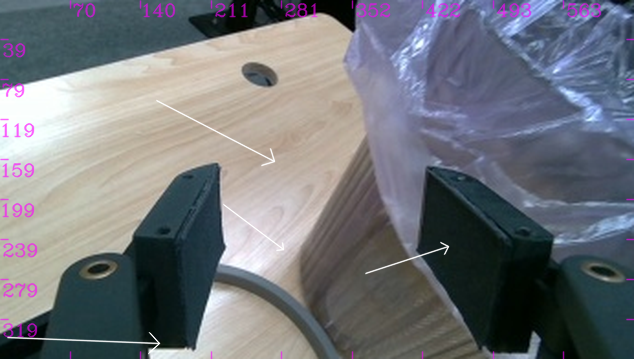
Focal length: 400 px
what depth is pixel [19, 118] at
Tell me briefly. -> The estimated depth of pixel [19, 118] from the camera is 13.2 inches.
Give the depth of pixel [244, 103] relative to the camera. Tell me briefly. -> Relative to the camera, pixel [244, 103] sits at a depth of 18.4 inches.
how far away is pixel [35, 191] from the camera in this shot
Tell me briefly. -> Pixel [35, 191] is at a depth of 11.9 inches.
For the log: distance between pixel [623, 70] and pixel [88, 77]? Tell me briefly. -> Measured point to point, pixel [623, 70] and pixel [88, 77] are 18.0 inches apart.
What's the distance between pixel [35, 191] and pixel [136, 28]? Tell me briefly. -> Straight-line distance, pixel [35, 191] to pixel [136, 28]: 56.8 inches.
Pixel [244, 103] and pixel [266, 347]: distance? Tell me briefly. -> A straight line from pixel [244, 103] to pixel [266, 347] would be 10.9 inches long.
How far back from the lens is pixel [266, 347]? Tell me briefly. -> The z-distance from the camera to pixel [266, 347] is 11.8 inches.
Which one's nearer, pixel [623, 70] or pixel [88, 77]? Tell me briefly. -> Between pixel [88, 77] and pixel [623, 70], the nearer to the camera turns out to be pixel [623, 70].
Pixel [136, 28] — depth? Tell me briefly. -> Pixel [136, 28] lies at roughly 59.7 inches from the camera.
